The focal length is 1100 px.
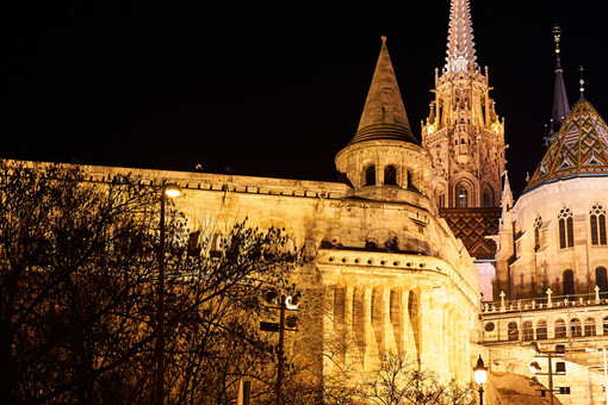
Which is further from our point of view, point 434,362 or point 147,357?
point 434,362

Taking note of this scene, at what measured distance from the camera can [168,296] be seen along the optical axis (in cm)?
2436

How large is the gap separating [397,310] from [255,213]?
1068 centimetres

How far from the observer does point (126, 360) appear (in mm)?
18563

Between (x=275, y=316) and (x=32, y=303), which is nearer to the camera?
(x=32, y=303)

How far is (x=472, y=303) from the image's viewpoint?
71.9 m

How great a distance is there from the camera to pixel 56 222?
2205 centimetres

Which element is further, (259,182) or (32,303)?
(259,182)

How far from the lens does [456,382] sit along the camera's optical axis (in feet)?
202

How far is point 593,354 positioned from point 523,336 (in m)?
5.41

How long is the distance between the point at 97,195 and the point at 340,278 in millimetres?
39070

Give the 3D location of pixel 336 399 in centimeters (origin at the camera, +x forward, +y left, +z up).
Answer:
(5388, -162, -974)

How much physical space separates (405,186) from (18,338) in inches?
2066

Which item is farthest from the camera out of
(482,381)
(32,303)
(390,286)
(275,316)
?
(390,286)

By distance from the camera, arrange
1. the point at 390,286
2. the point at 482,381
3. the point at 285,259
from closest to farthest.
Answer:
the point at 482,381 < the point at 285,259 < the point at 390,286

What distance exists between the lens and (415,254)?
64.1 m

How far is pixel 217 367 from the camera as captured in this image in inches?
993

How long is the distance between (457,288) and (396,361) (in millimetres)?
8880

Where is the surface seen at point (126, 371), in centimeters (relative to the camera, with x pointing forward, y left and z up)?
(1979, 321, -306)

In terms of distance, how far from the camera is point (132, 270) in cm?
2208

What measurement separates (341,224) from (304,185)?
3528 mm

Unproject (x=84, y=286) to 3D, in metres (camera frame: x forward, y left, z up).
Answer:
(19.92, 4.00, -1.53)

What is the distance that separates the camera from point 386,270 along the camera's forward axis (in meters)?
63.2
